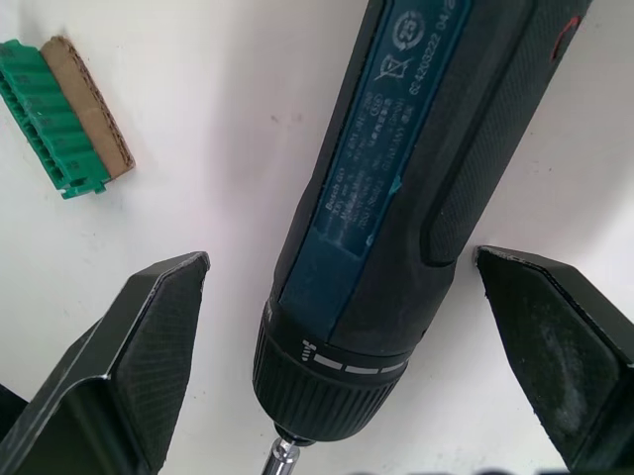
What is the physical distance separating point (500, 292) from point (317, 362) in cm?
4.6

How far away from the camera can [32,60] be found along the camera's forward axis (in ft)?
0.432

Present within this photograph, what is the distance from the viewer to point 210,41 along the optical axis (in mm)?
108

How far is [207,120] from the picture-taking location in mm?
119

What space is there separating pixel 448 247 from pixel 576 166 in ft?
0.126

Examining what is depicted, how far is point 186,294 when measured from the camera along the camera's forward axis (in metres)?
0.089

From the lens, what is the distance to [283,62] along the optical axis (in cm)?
10.1

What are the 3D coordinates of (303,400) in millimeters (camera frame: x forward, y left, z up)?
(96, 3, -41)

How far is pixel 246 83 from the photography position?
10.8cm

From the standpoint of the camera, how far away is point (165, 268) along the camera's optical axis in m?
0.084

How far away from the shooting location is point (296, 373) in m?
0.093

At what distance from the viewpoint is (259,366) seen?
10.6 cm

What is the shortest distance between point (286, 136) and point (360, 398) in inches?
2.83

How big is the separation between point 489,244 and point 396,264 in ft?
0.119

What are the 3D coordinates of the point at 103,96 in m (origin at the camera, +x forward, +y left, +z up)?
(0.133, 0.074, 0.048)

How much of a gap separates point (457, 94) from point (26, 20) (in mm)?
148

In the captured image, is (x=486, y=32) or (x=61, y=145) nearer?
(x=486, y=32)

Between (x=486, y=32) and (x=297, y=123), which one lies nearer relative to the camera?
(x=486, y=32)

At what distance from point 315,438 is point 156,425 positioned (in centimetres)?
4.6

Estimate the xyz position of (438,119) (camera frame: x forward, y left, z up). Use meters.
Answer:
(0.067, -0.021, 0.020)

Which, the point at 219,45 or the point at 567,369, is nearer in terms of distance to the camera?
the point at 567,369
